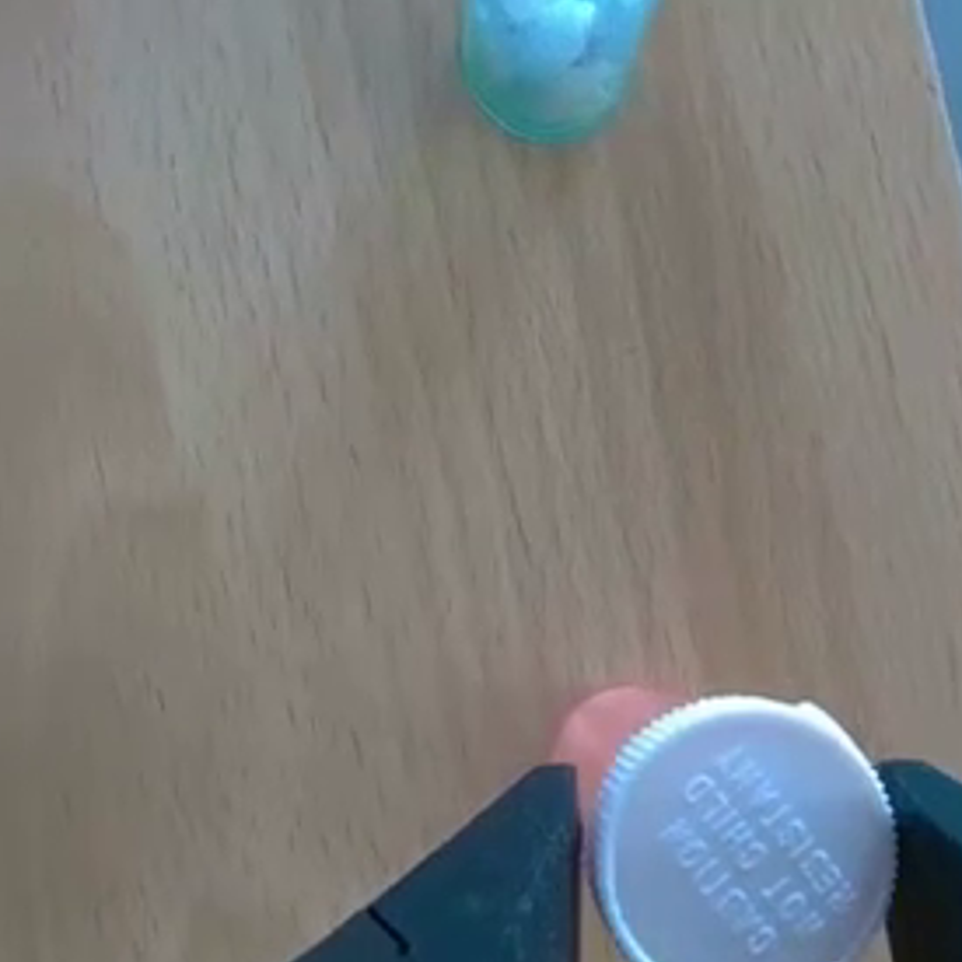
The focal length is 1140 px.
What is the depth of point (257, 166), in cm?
15.2
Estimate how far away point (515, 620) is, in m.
0.158
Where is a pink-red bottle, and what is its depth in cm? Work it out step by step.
Position in the image: (729, 841)
Endpoints: (594, 879), (882, 794)
Size in pixels = √((882 - 594)² + (879 - 794)²) = 300 px
Actual size ≈ 2.5 cm
Depth = focal length · actual size / size in pixels = 1140 · 2.5 / 300 = 9.5 cm
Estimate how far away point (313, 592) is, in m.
0.153
